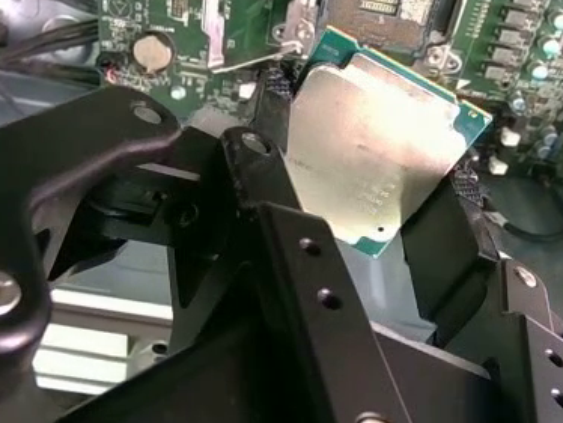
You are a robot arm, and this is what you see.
pixel (533, 136) to pixel (160, 398) dist (cm):
32
Euclidean distance pixel (69, 196) to pixel (336, 76) (cm):
7
pixel (30, 324) camera depth (cm):
7
